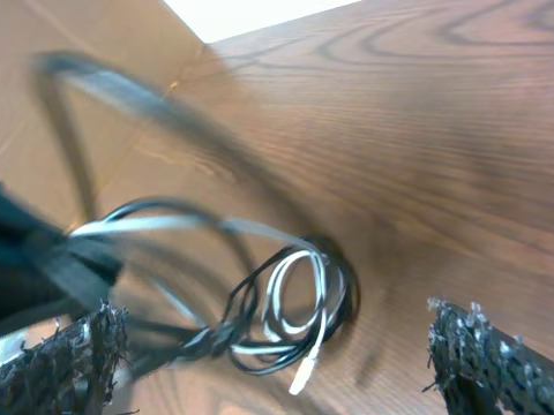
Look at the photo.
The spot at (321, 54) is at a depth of 574 mm.
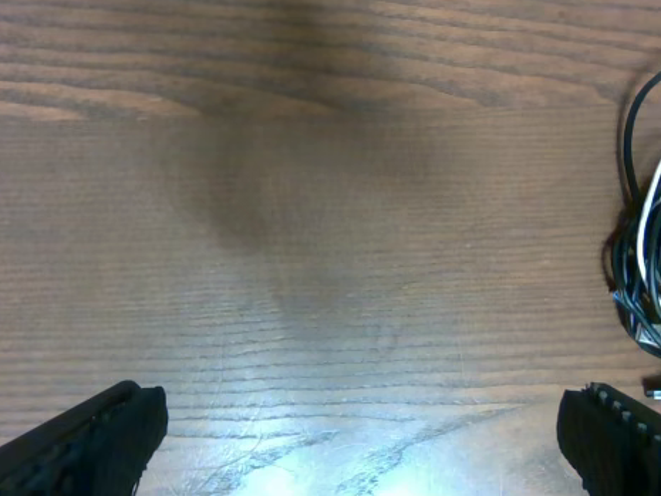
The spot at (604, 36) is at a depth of 277 mm.
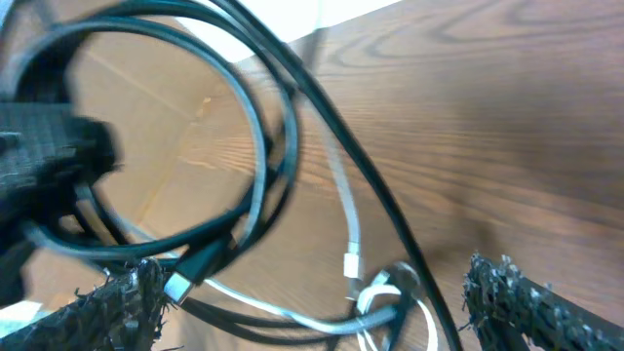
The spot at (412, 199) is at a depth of 330 mm.
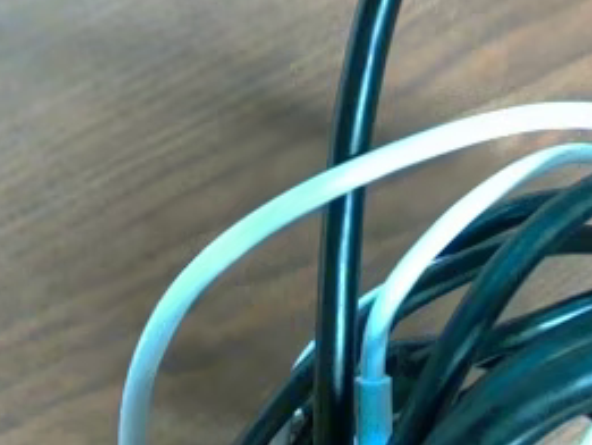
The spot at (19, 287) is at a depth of 285 mm.
